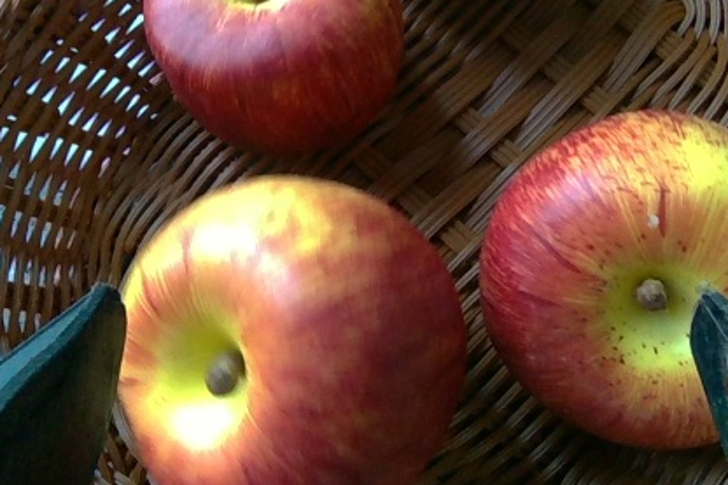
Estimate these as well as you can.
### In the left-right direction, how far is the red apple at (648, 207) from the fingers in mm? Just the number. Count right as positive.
52

